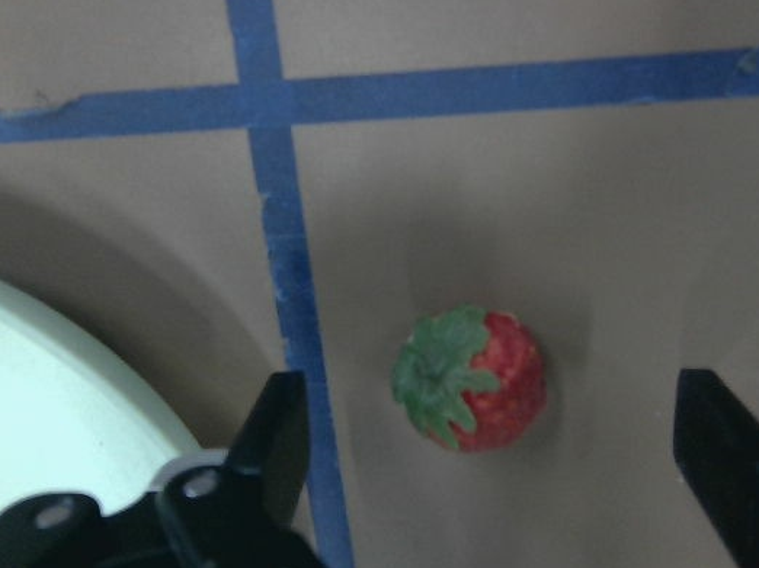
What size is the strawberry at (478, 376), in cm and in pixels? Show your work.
Actual size: about 3.2 cm
Edge pixels: (393, 386), (542, 370)
Size in pixels = sqrt((542 - 393)^2 + (386 - 370)^2) = 150 px
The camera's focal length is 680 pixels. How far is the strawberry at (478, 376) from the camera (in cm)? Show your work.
Distance from the camera = focal length * actual size / size in pixels = 680 * 3.2 / 150 = 14.5 cm
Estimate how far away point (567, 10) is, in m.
0.134
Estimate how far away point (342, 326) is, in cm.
16.2
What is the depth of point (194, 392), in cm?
17.0
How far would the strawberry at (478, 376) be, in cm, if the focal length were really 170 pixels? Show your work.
Distance from the camera = focal length * actual size / size in pixels = 170 * 3.2 / 150 = 3.6 cm
